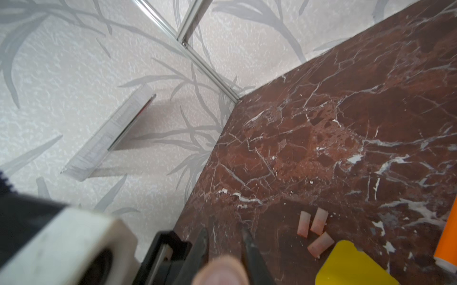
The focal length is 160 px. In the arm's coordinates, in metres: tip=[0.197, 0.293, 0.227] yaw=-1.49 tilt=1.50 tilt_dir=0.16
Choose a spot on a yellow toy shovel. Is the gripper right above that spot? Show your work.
Yellow toy shovel: pixel (351, 263)
Where the gripper would land: below the picture
Gap right in the picture ≈ 0.014 m
Gap up in the picture ≈ 0.035 m
Picture right, in the arm's axes = (cos(yaw), sin(yaw)) = (cos(-1.49), sin(-1.49)) = (0.081, -0.997)
Picture up, in the arm's axes = (-sin(yaw), cos(yaw)) = (0.997, 0.081)
Move = gap right × picture right + gap up × picture up = 0.014 × (0.081, -0.997) + 0.035 × (0.997, 0.081) = (0.036, -0.011) m
New position = tip + move = (0.197, 0.293) + (0.036, -0.011) = (0.233, 0.282) m
Distance to move = √(0.036² + (-0.011)²) = 0.038 m
Lined up (within 0.02 m)? 0.038 ≥ 0.02, so no
